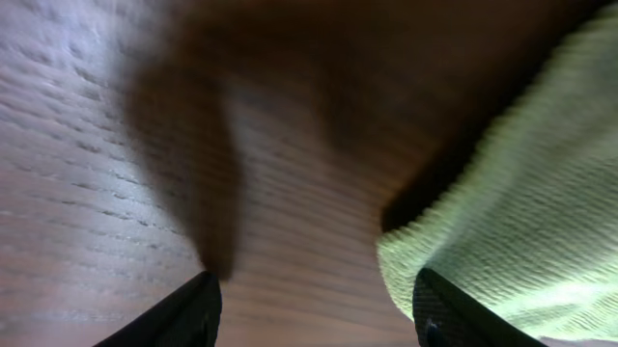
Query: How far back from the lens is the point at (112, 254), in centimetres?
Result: about 8.4 centimetres
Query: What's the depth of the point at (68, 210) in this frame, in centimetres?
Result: about 7.2 centimetres
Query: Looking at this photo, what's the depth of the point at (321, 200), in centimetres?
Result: about 8.3 centimetres
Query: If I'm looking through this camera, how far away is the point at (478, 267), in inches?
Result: about 4.1 inches
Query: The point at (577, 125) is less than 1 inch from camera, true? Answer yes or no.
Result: no
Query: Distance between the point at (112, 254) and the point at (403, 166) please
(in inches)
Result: about 3.2 inches
